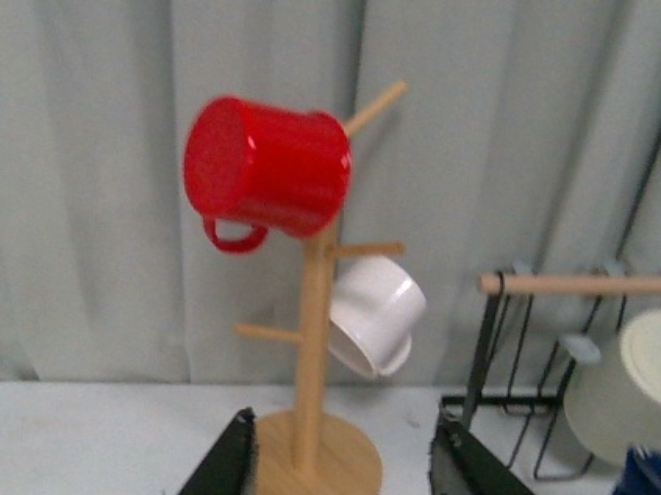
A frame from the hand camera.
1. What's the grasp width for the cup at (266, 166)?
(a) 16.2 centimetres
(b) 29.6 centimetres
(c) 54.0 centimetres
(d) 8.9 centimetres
d
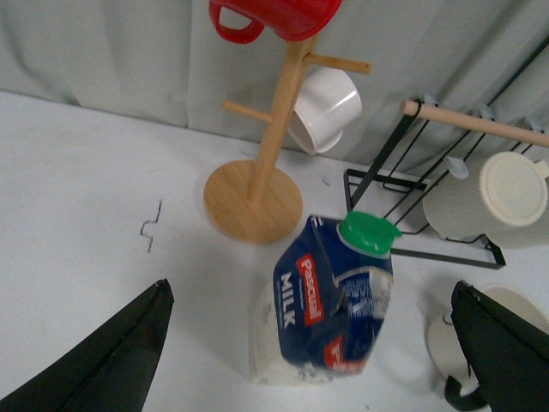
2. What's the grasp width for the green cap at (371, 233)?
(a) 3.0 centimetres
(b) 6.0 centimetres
a
